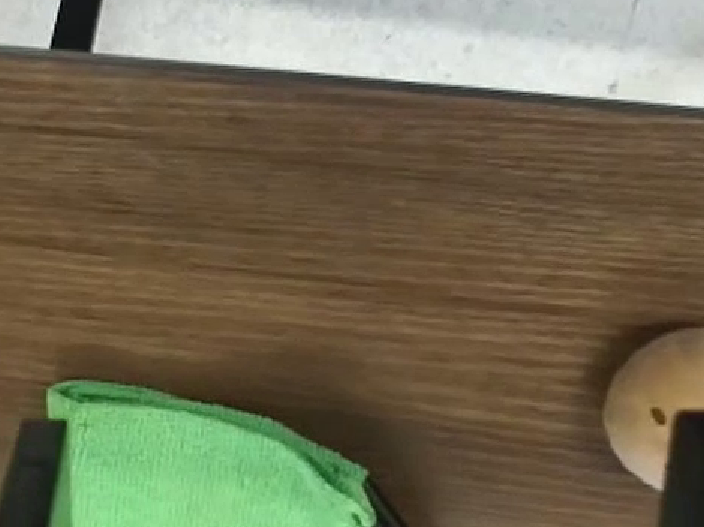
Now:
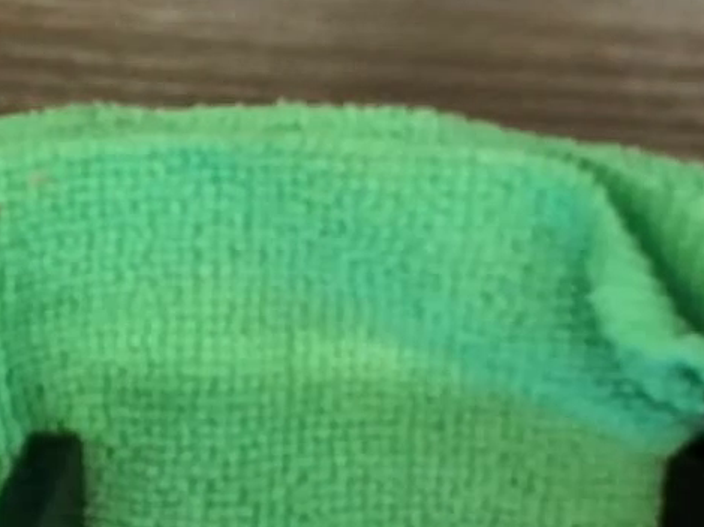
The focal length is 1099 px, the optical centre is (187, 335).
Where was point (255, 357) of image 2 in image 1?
out of view
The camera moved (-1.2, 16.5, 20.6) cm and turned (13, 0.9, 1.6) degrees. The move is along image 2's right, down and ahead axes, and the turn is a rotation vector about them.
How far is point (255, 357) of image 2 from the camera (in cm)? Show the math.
Match in image 1: out of view, so can't triangulate
Estimated depth ~ 14.6 cm
